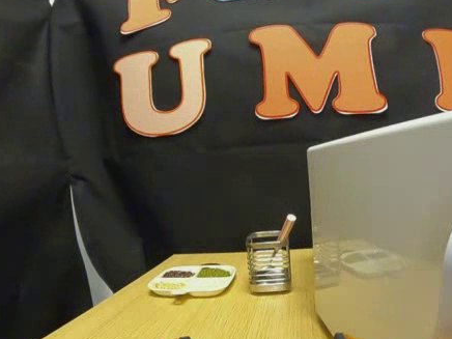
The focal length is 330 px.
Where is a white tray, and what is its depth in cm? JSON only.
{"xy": [170, 287], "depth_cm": 60.0}
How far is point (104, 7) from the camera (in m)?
0.879
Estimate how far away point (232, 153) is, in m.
0.900
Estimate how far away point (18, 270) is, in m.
0.703
